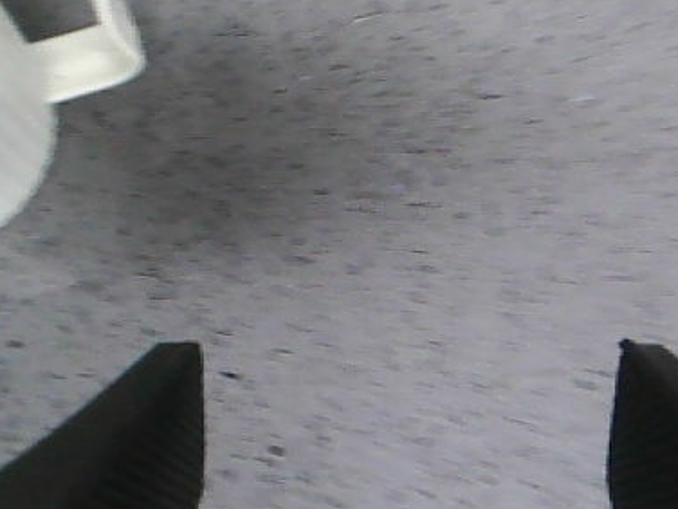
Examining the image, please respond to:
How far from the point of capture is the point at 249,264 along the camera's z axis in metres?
0.28

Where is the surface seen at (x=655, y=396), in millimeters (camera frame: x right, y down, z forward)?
(35, 16, 99)

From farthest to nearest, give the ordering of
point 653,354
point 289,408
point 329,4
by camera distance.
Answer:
point 329,4 > point 289,408 > point 653,354

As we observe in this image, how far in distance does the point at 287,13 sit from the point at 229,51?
0.02 m

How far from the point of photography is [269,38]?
290 mm

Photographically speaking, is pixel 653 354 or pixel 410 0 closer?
pixel 653 354

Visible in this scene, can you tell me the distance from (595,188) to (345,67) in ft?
0.30

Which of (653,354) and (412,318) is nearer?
(653,354)

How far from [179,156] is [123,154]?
0.055 ft

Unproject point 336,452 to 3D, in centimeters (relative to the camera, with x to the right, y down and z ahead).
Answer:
(-0.1, 5.8, 26.9)

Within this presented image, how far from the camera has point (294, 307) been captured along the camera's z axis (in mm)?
275

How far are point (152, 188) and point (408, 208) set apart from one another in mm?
80

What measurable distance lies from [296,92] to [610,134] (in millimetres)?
105

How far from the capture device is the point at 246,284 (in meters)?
0.28

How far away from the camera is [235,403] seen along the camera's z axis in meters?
0.27

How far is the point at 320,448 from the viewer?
0.881ft

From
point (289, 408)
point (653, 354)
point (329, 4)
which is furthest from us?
point (329, 4)

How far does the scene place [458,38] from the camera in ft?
0.96

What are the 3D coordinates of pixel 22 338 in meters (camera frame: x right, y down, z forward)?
(-0.091, 0.024, 0.270)

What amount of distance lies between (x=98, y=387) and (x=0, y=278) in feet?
0.14

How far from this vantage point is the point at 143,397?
0.10m

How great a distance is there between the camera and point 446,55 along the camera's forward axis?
29.2 centimetres

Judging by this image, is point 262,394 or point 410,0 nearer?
point 262,394
